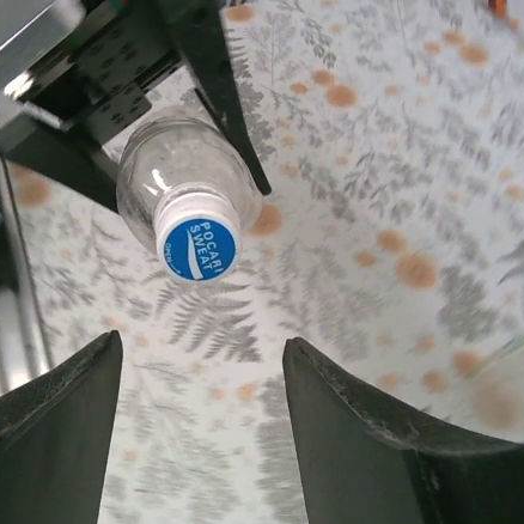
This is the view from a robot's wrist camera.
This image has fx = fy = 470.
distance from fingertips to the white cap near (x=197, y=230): 45 millimeters.
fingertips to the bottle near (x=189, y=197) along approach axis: 57 millimeters.
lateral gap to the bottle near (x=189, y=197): Left: 5 millimeters.
